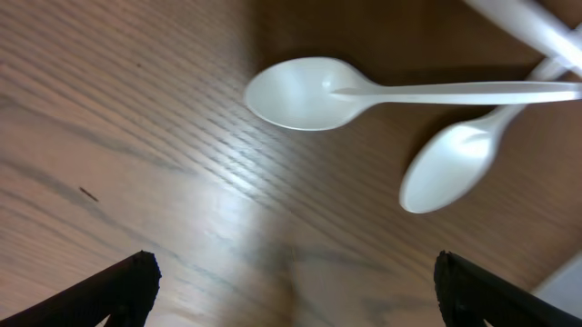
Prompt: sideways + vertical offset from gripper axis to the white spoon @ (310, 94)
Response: right by 1.0 cm, then up by 3.7 cm

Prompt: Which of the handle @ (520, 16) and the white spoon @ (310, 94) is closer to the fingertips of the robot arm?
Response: the white spoon

